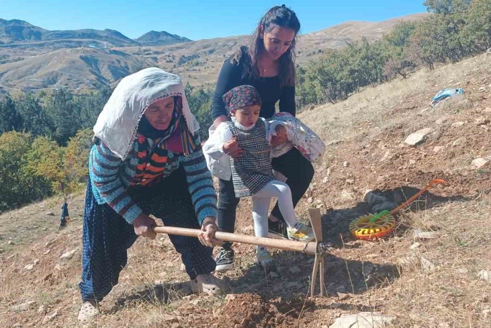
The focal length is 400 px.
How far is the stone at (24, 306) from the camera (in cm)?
353.5
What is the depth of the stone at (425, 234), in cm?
269.7
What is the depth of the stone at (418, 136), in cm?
475.0
